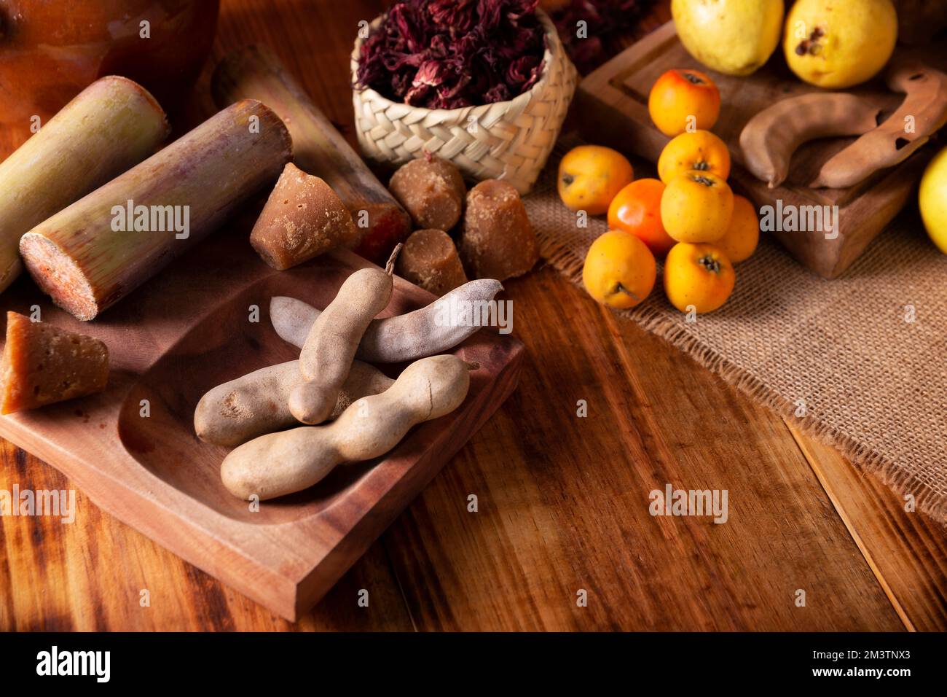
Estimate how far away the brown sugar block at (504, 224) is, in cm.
72.9
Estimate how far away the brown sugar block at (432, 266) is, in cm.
71.1
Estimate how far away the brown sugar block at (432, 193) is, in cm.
73.1
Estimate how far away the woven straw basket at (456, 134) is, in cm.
74.5
